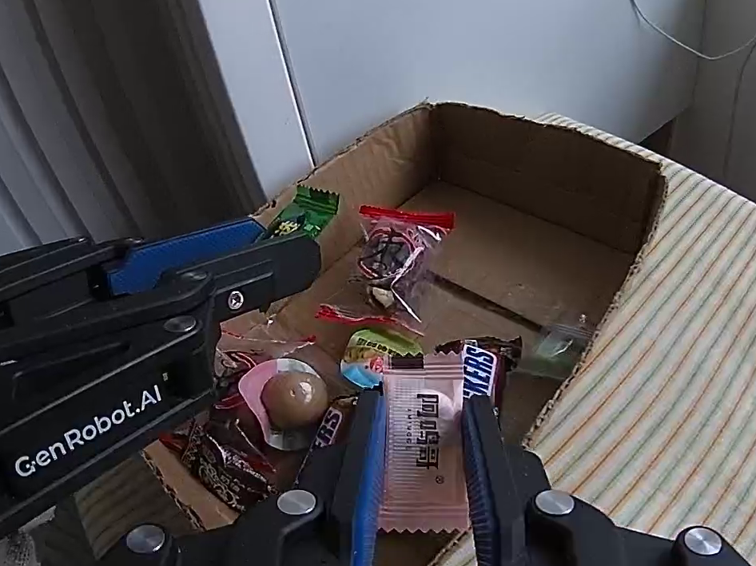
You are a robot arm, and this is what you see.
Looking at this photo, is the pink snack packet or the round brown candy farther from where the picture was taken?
the round brown candy
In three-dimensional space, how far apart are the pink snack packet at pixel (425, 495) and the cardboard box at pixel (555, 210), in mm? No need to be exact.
219 mm
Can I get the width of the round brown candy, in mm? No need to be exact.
27 mm
